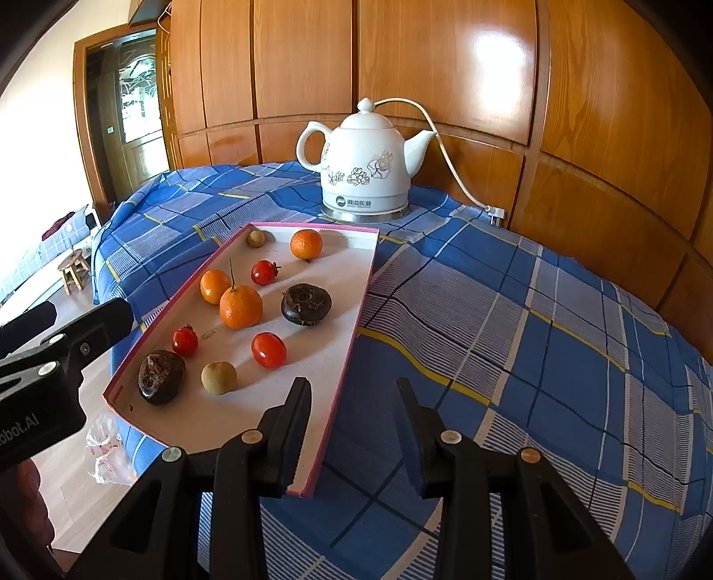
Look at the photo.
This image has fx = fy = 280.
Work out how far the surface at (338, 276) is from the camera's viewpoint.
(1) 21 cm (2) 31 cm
2
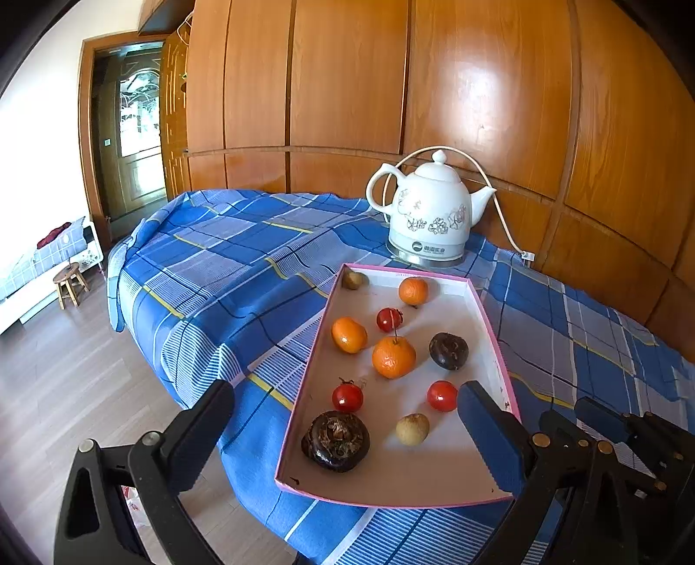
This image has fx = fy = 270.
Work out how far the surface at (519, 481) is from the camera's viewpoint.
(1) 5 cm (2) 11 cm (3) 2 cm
1
